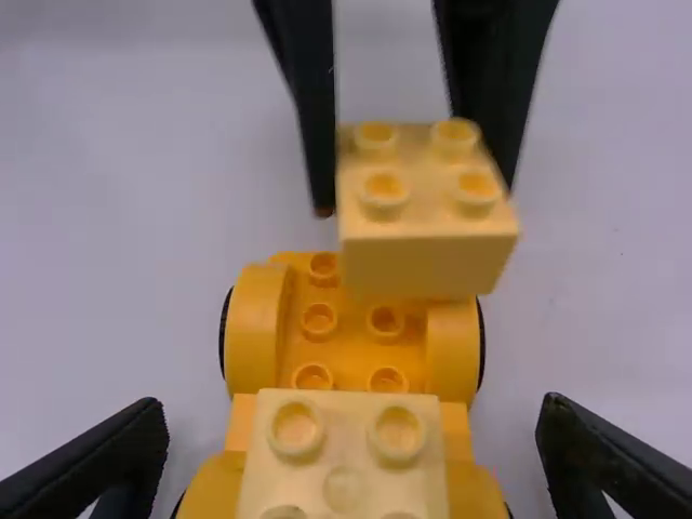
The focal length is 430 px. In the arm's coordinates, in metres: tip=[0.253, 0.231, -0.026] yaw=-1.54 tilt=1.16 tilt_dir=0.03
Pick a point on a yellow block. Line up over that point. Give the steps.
Yellow block: at (298, 330)
Spot straight below the gripper: (350, 419)
Offset right in the image ≈ -0.012 m
Offset up in the image ≈ 0.018 m
Image right, in the arm's axes = (cos(yaw), sin(yaw)) = (cos(-1.54), sin(-1.54)) = (0.031, -1.000)
Image up, in the arm's axes = (-sin(yaw), cos(yaw)) = (1.000, 0.031)
Move = offset right * image right + offset up * image up = -0.012 * (0.031, -1.000) + 0.018 * (1.000, 0.031) = (0.018, 0.013) m
New position = tip + move = (0.253, 0.231) + (0.018, 0.013) = (0.271, 0.244) m
Distance to move = sqrt(0.018^2 + 0.013^2) = 0.022 m
Lined up already (within 0.02 m)? 0.022 >= 0.02, so no
